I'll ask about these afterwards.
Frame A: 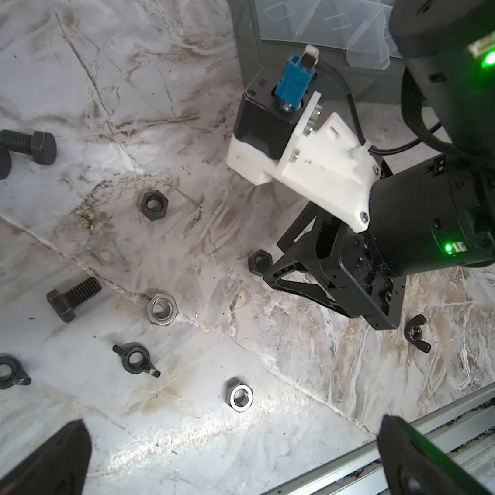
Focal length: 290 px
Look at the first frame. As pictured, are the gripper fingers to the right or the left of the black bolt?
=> right
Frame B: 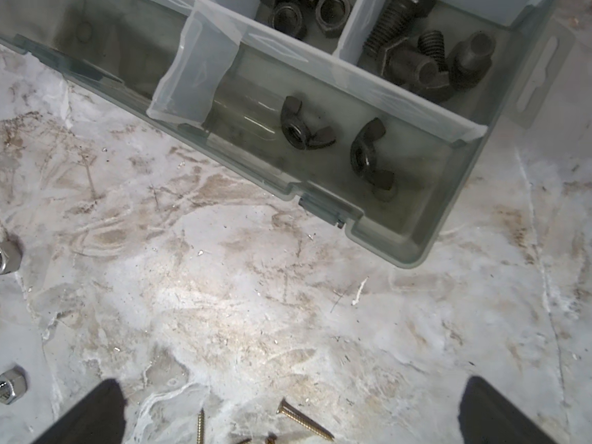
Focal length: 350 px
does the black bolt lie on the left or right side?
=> right
